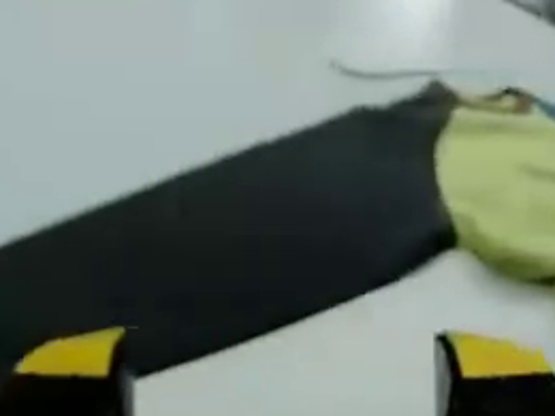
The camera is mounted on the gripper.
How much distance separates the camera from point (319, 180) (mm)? 284 mm, roughly.
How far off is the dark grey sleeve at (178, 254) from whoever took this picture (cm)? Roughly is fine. 22 cm.
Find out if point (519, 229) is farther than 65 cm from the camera No
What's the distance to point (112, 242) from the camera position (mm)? Its depth is about 220 mm.
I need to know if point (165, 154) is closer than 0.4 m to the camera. Yes
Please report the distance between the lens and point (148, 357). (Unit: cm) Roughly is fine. Around 18 cm.
